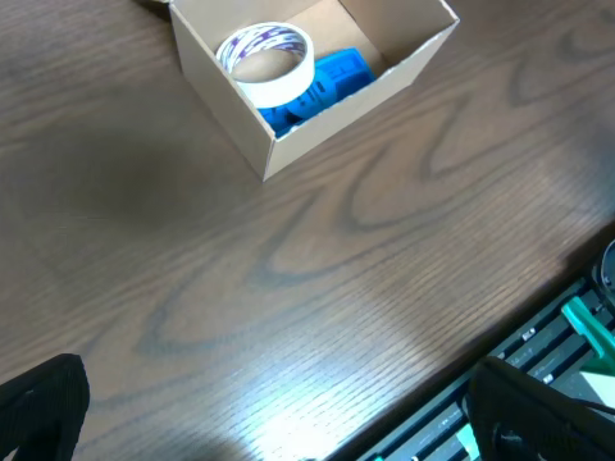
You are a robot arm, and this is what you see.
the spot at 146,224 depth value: 0.364 meters
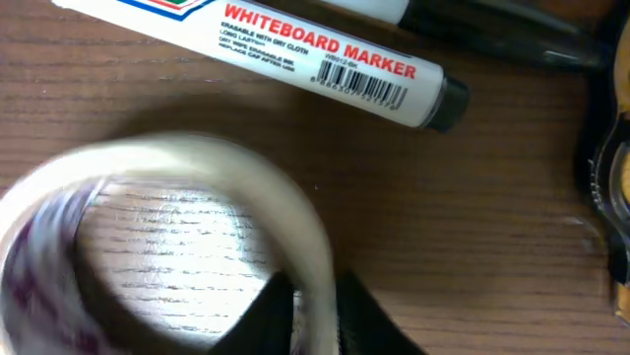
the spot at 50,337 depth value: 0.102 meters
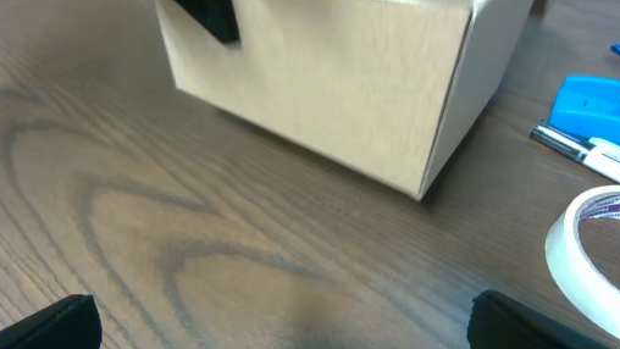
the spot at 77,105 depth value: 0.339 meters
